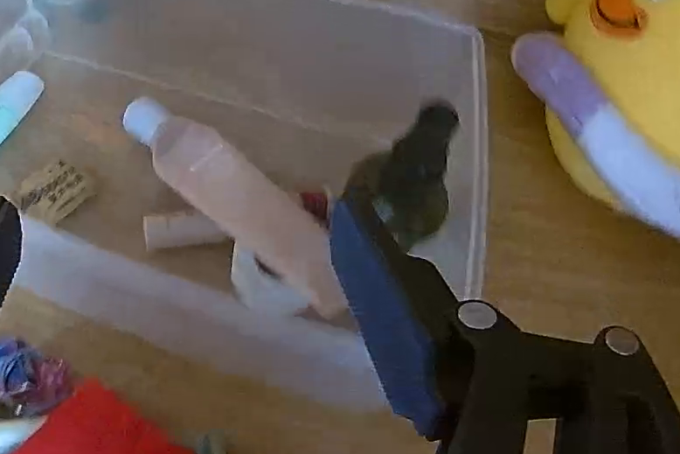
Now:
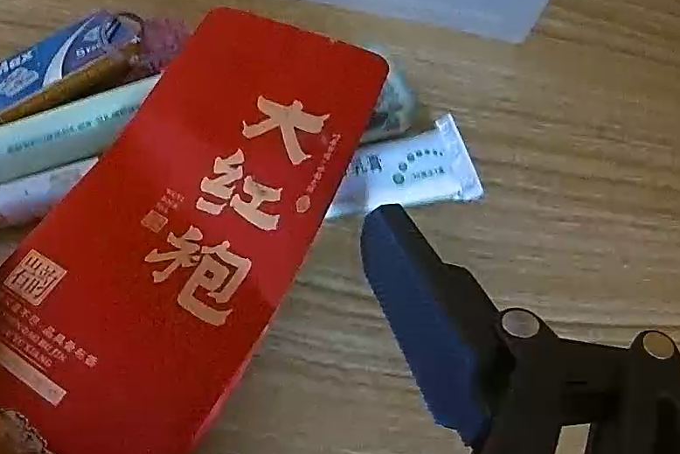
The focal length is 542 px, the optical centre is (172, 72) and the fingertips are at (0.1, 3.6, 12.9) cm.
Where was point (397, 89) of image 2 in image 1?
out of view
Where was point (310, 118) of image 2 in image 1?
out of view
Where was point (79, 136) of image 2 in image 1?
out of view
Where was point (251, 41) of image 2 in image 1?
[106, 423]
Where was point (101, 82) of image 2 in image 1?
out of view
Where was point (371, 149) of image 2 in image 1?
out of view
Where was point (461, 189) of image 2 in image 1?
out of view
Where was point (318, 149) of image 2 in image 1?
out of view
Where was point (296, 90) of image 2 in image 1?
out of view
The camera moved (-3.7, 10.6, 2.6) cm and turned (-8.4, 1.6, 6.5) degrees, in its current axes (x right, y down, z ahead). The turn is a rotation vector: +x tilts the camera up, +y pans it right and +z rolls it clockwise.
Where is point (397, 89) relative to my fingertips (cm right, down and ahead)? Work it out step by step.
In image 1: out of view, so can't triangulate
Estimated depth ≈ 14.4 cm
Right of the camera ≈ 6.4 cm
Down from the camera ≈ 0.5 cm
Offset = (right, down, depth) - fingertips = (6.4, 0.5, 14.4) - (0.1, 3.6, 12.9) = (6.3, -3.1, 1.5) cm
If I closed now, would that point be between the fingertips? no
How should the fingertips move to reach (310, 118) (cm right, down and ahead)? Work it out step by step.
In image 1: out of view, so can't triangulate
Estimated depth ≈ 12.4 cm
Right of the camera = (x - centre x) × depth / focal length = (310 - 172) × 12.4 / 542 = 3.2 cm
Down from the camera = (y - centre y) × depth / focal length = (118 - 72) × 12.4 / 542 = 1.1 cm
Offset = (right, down, depth) - fingertips = (3.2, 1.1, 12.4) - (0.1, 3.6, 12.9) = (3.1, -2.5, -0.5) cm
If I closed now, would that point be between the fingertips? no
